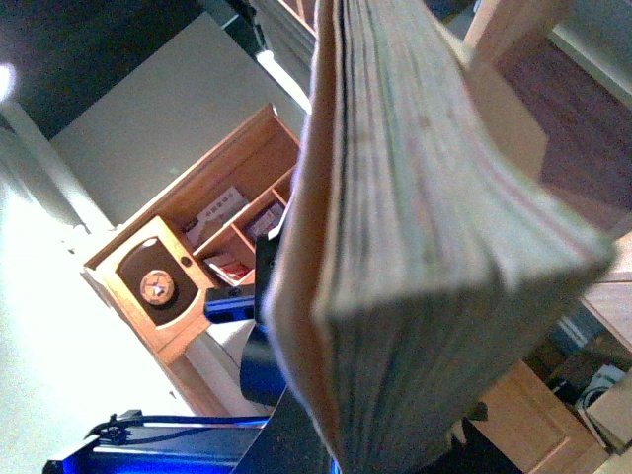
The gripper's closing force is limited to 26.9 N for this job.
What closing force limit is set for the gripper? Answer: The gripper's closing force is limited to 26.9 N.
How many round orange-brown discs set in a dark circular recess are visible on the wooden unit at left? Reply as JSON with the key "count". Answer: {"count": 1}
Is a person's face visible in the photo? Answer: No, none is visible.
Tell me if the spot at (426,247) is farther away than pixel (555,66). True or false? Answer: False.
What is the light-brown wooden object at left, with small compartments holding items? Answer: A wooden shelf unit
